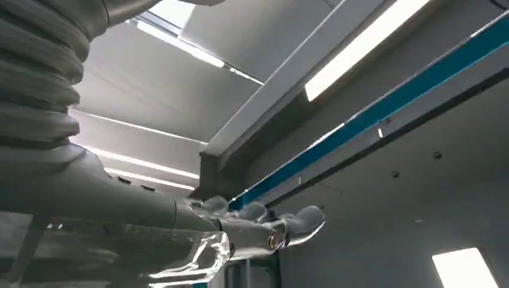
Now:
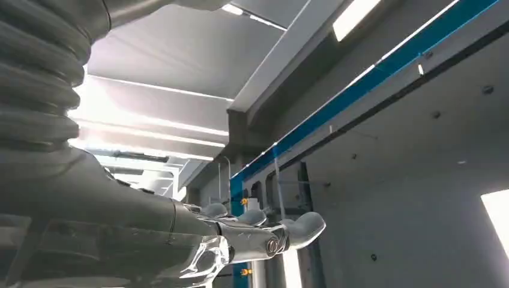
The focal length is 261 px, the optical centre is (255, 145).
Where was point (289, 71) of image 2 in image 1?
[263, 121]
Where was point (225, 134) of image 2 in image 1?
[196, 176]
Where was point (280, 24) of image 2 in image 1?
[258, 78]
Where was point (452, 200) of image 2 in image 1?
[411, 258]
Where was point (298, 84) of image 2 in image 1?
[271, 135]
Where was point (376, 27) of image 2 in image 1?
[343, 91]
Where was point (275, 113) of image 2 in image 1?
[248, 160]
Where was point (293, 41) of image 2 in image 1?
[270, 94]
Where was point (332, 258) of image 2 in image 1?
out of view
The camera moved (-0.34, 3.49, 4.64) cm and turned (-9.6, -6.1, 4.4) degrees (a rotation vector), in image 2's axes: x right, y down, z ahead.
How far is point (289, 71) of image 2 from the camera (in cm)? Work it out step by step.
In image 1: (263, 121)
Lens distortion: small
Without the rotation = (263, 121) rotated by (9.6, 6.1, -4.4) degrees = (288, 74)
Disparity in y = 74 - 71 = 3 px, too small to triangulate
Depth by eye ~ 392.2 cm
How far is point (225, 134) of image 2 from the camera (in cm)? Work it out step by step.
In image 1: (196, 176)
Lens distortion: small
Without the rotation = (196, 176) rotated by (9.6, 6.1, -4.4) degrees = (226, 135)
Disparity in x = 226 - 225 = 1 px, too small to triangulate
Depth by eye ~ 472.0 cm
